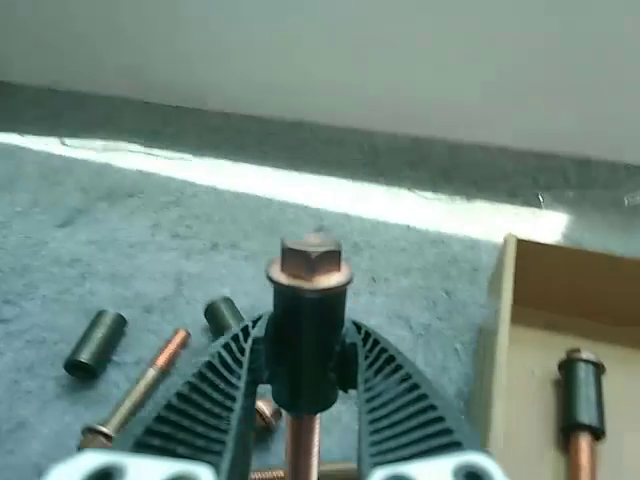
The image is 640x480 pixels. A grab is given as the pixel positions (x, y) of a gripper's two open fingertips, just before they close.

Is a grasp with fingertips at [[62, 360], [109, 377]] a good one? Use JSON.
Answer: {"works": true}

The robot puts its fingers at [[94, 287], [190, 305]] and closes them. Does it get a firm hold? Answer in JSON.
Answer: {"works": false, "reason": "misses"}

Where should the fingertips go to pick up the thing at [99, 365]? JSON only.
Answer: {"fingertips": [[67, 345], [135, 351]]}

